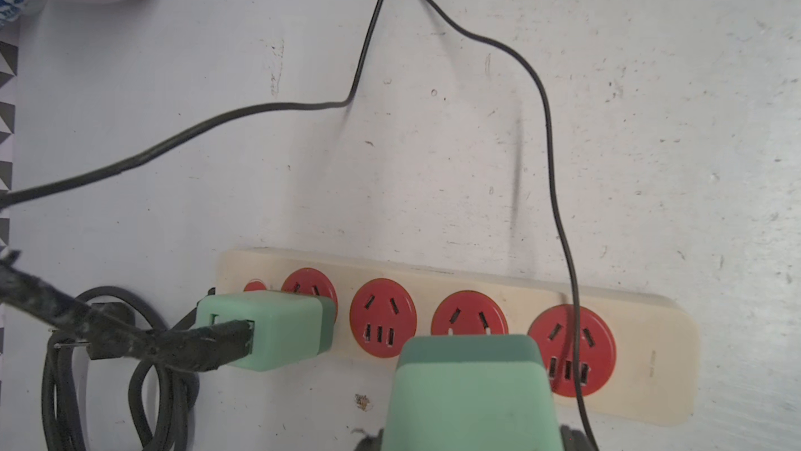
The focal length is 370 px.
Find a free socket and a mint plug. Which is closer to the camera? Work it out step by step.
Free socket: pixel (383, 317), depth: about 18.6 cm
Mint plug: pixel (471, 428), depth: about 7.7 cm
Comparison: 7.7 < 18.6
Answer: mint plug
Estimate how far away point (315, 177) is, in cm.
23.2
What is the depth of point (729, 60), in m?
0.16
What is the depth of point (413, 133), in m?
0.21
